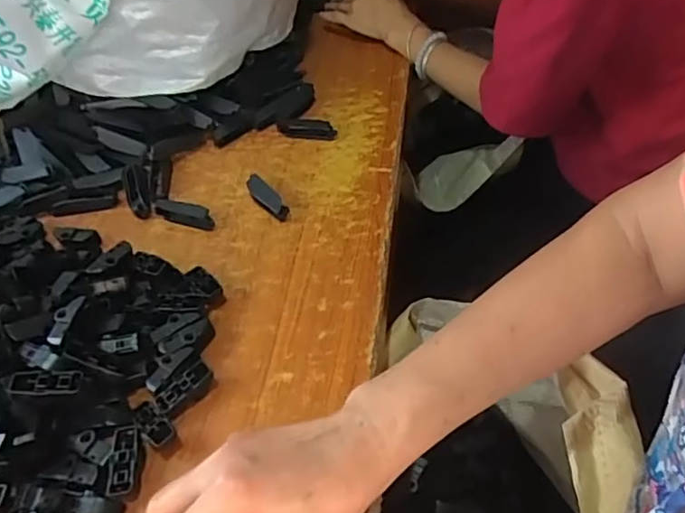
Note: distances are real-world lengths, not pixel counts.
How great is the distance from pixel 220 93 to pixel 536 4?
1.231 ft

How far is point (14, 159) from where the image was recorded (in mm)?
702

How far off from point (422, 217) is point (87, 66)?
16.99 inches

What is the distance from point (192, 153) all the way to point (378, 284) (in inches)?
12.05

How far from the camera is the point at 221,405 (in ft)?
1.53

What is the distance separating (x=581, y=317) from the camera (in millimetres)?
345

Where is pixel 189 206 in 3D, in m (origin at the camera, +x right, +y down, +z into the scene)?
(-0.159, -0.053, 0.623)

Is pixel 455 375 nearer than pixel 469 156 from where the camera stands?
Yes

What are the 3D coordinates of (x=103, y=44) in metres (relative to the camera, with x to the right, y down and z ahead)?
(-0.259, -0.232, 0.652)

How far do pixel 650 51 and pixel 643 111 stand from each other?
83 mm

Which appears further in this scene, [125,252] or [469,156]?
[469,156]

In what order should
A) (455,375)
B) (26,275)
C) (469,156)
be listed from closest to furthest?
1. (455,375)
2. (26,275)
3. (469,156)

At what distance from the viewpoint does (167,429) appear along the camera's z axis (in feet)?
1.46

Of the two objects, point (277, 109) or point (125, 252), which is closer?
point (125, 252)

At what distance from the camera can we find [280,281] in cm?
54.5

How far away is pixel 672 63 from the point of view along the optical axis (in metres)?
0.60

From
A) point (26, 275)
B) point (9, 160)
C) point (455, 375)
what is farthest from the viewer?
point (9, 160)

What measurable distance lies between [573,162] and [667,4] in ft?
0.66

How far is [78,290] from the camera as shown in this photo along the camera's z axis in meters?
0.53

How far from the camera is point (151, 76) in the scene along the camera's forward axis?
67.8 cm

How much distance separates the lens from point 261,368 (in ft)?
1.59

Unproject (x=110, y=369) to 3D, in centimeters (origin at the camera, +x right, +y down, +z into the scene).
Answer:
(-17.8, 8.7, 46.8)

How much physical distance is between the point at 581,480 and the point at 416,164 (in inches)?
21.27
